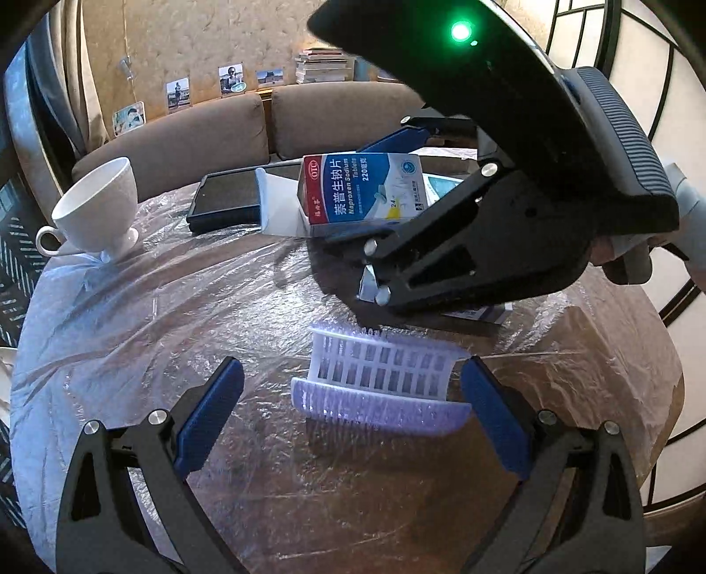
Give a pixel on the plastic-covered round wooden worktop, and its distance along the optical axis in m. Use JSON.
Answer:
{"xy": [133, 318], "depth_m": 0.140}

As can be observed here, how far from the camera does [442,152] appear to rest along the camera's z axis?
12.05 inches

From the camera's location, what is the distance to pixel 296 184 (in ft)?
0.52

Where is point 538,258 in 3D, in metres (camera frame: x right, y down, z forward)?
(0.051, -0.008, 0.061)

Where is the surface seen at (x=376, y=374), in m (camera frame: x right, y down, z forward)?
(0.010, 0.034, 0.102)

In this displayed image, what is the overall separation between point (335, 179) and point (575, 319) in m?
0.20

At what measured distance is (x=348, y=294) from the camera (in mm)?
162

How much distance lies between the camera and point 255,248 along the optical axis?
182mm

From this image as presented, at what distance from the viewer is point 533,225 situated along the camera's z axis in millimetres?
63

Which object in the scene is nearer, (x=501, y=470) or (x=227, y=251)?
(x=501, y=470)

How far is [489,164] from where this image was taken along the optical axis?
0.09m

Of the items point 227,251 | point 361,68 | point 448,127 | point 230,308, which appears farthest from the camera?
point 361,68

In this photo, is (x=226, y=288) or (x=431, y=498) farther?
(x=226, y=288)

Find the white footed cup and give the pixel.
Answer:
(99, 208)

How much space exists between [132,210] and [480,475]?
0.970 ft

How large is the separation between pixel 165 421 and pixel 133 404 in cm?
8.4

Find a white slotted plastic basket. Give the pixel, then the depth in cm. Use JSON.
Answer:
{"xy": [380, 375], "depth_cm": 10.2}

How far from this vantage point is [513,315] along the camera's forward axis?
15.8 cm

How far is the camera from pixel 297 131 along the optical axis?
3.367ft

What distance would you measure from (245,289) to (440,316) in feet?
0.39
